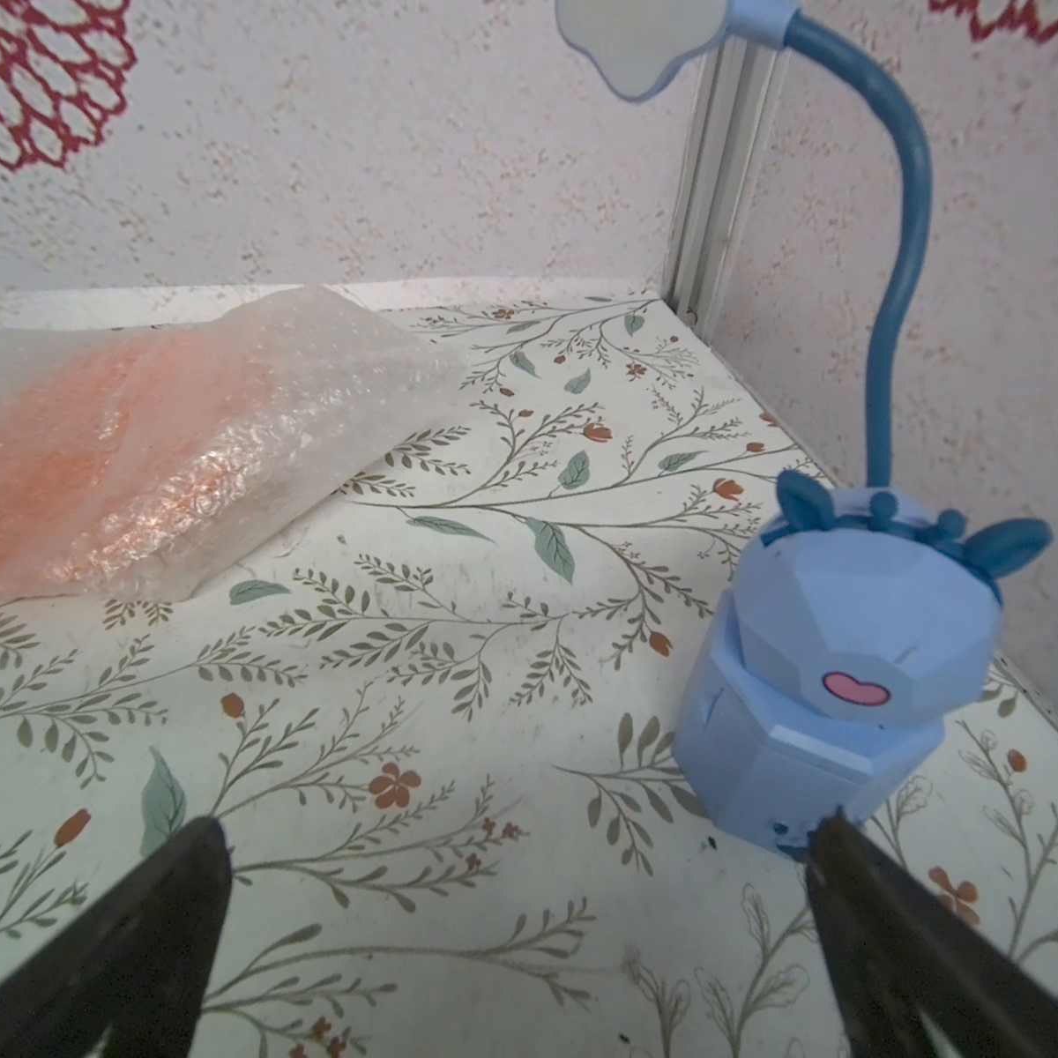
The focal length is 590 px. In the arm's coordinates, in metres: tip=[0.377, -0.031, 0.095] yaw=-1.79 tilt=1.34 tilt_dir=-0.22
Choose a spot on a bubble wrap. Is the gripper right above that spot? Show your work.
Bubble wrap: pixel (37, 460)
Going straight down, the gripper lands at: (515, 1009)
Error right in the image ≈ -0.201 m
Error up in the image ≈ 0.158 m
Image right, in the arm's axes = (cos(yaw), sin(yaw)) = (cos(-1.79), sin(-1.79)) = (-0.217, -0.976)
Image up, in the arm's axes = (-sin(yaw), cos(yaw)) = (0.976, -0.217)
Move = error right * image right + error up * image up = -0.201 * (-0.217, -0.976) + 0.158 * (0.976, -0.217) = (0.198, 0.162) m
Target = tip + move = (0.377, -0.031) + (0.198, 0.162) = (0.575, 0.131) m
Length of the move = sqrt(0.198^2 + 0.162^2) = 0.256 m
Lined up (within 0.02 m)? 0.256 >= 0.02, so no
